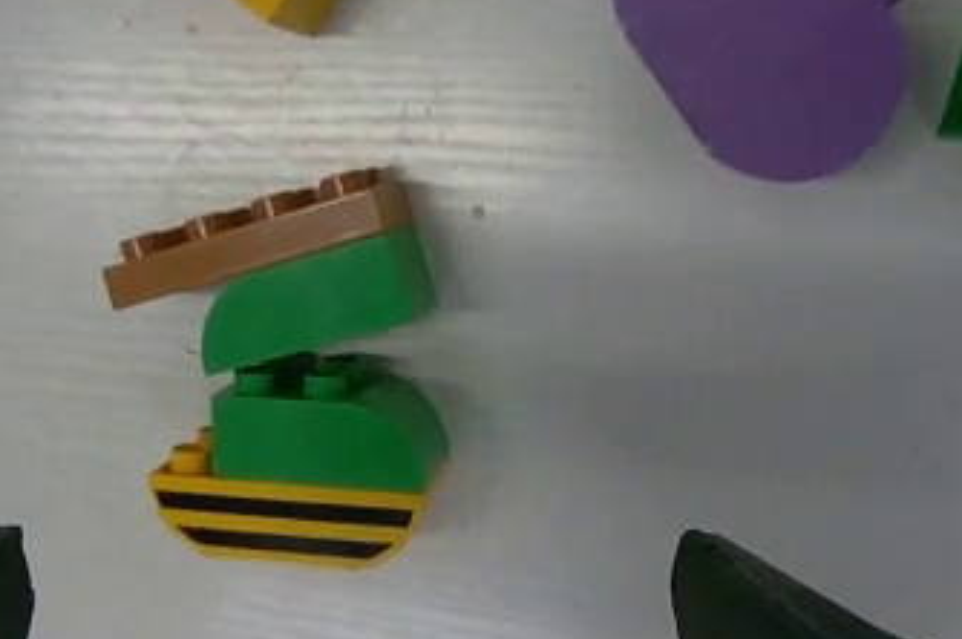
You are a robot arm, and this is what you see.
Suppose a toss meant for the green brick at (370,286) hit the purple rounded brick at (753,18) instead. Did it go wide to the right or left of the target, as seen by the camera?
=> right
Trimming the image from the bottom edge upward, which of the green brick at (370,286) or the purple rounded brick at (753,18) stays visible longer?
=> the purple rounded brick
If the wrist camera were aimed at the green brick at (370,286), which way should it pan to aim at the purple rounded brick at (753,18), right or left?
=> right
